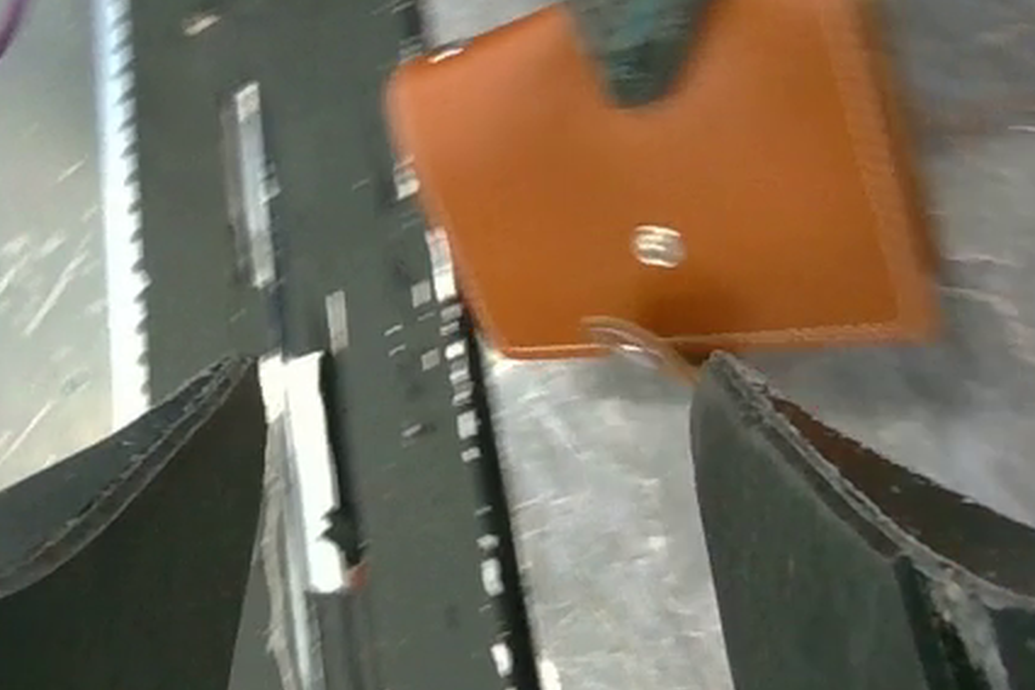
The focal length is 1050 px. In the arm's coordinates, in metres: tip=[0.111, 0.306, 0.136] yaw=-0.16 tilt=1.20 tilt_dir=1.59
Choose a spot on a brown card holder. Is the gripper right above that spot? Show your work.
Brown card holder: pixel (710, 219)
Going straight down, the gripper lands at: (703, 445)
Offset right in the picture ≈ 0.020 m
Offset up in the picture ≈ 0.038 m
Picture right, in the arm's axes = (cos(yaw), sin(yaw)) = (cos(-0.16), sin(-0.16)) = (0.987, -0.159)
Picture up, in the arm's axes = (-sin(yaw), cos(yaw)) = (0.159, 0.987)
Move = offset right × picture right + offset up × picture up = 0.020 × (0.987, -0.159) + 0.038 × (0.159, 0.987) = (0.026, 0.034) m
New position = tip + move = (0.111, 0.306) + (0.026, 0.034) = (0.137, 0.340) m
Distance to move = √(0.026² + 0.034²) = 0.043 m
Lined up (within 0.02 m)? 0.043 ≥ 0.02, so no
